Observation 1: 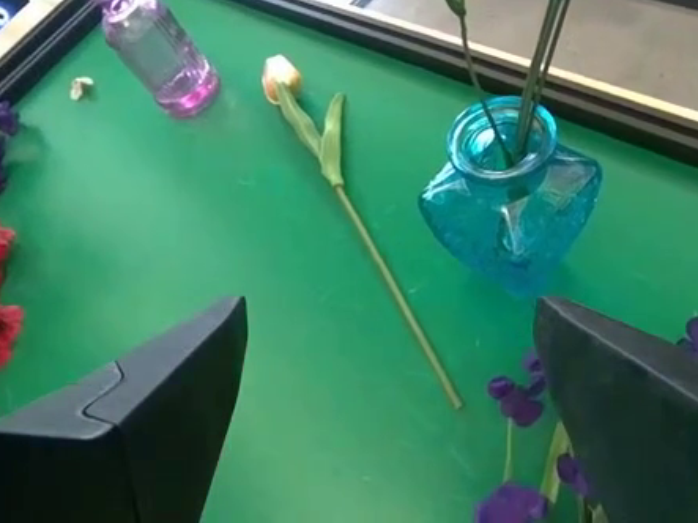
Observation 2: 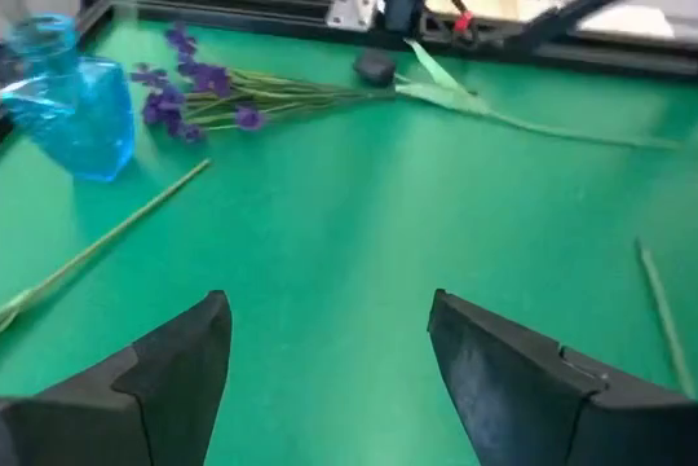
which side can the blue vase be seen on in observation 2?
left
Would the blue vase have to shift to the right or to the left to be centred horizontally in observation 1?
left
